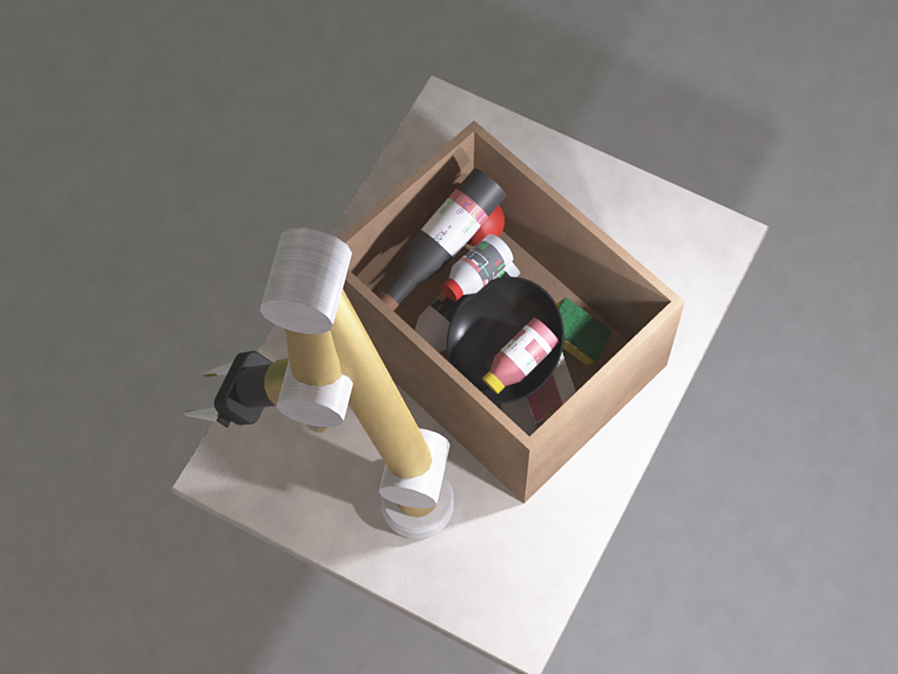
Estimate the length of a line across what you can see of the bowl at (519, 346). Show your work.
Physical size ≈ 16.7 cm
Edge pixels: (465, 297), (550, 375)
Size in pixels = √((550 - 465)² + (375 - 297)²) = 115 px
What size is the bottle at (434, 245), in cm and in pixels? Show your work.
Physical size ≈ 22.6 cm
Edge pixels: (385, 303), (492, 179)
Size in pixels = √((492 - 385)² + (303 - 179)²) = 164 px
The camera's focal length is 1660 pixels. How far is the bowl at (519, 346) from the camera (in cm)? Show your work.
Depth = focal length × physical size / size in pixels = 1660 × 16.7 / 115 = 241.1 cm
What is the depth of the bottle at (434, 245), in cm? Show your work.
Depth = focal length × physical size / size in pixels = 1660 × 22.6 / 164 = 228.8 cm
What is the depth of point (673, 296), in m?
2.227
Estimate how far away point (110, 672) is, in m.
3.109
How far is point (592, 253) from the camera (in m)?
2.316
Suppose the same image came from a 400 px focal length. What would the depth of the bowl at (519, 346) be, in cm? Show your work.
Depth = focal length × physical size / size in pixels = 400 × 16.7 / 115 = 58.1 cm
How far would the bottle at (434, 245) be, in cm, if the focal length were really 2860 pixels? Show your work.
Depth = focal length × physical size / size in pixels = 2860 × 22.6 / 164 = 394.1 cm
